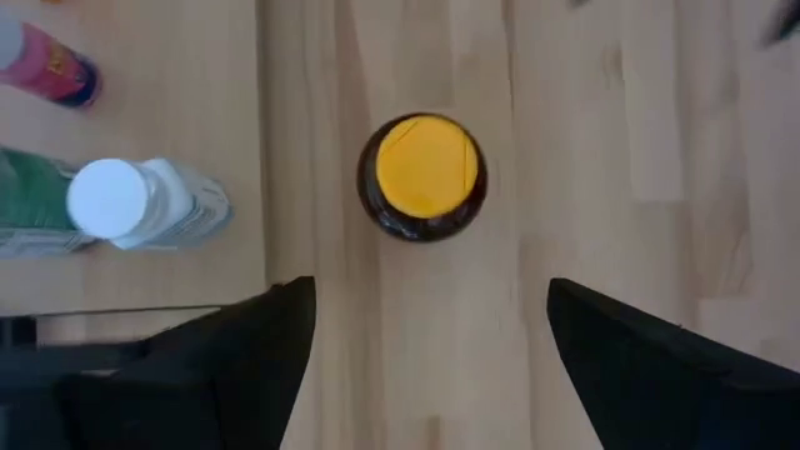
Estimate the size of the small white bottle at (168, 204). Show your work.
Real size ≈ 8.8 cm
Edges: (68, 204), (230, 204)
Size in the image = 230 − 68 = 162 px
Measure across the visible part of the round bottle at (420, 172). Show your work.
Real size ≈ 6.5 cm
Edges: (406, 115), (437, 239)
Size in the image = √((437 − 406)² + (239 − 115)²) = 128 px
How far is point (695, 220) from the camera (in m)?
0.320
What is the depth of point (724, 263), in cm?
31.9
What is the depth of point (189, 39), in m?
0.279
